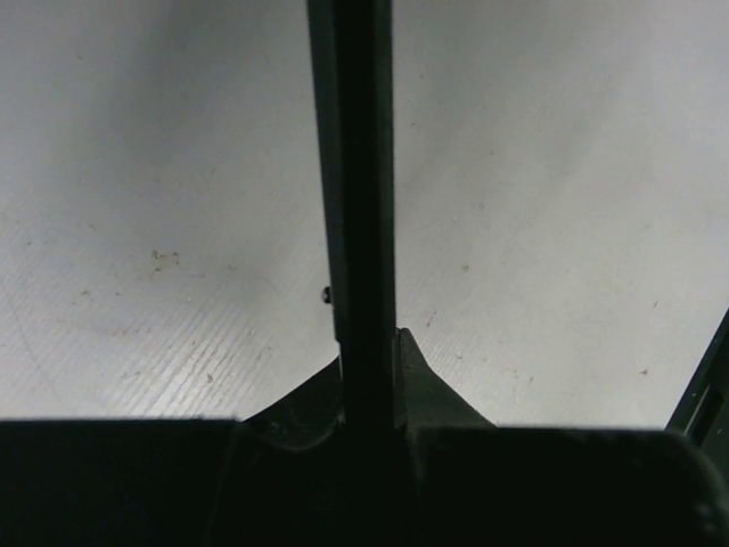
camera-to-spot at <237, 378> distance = 11.9 inches
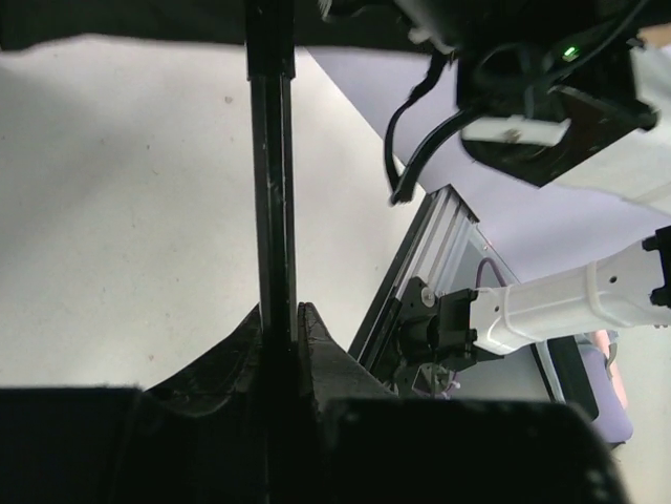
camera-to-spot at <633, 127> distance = 8.2 inches
